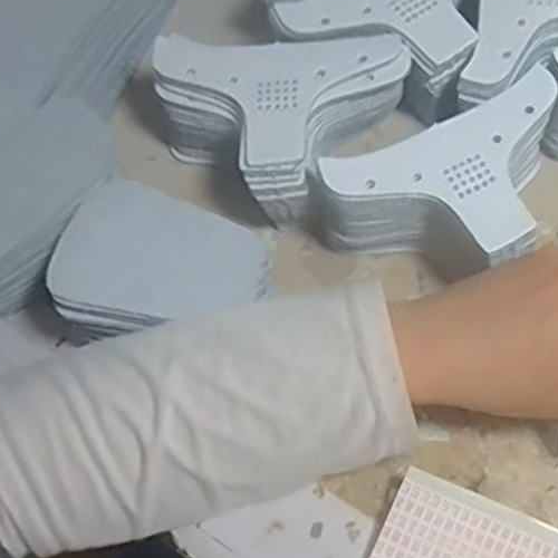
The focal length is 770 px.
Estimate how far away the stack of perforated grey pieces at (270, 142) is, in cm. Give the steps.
Opposite edges: (149, 65), (411, 65)
Real size ~ 13.7 cm
Size in the image = 411 - 149 = 262 px
Depth = focal length * real size / size in the image = 770 * 13.7 / 262 = 40.3 cm
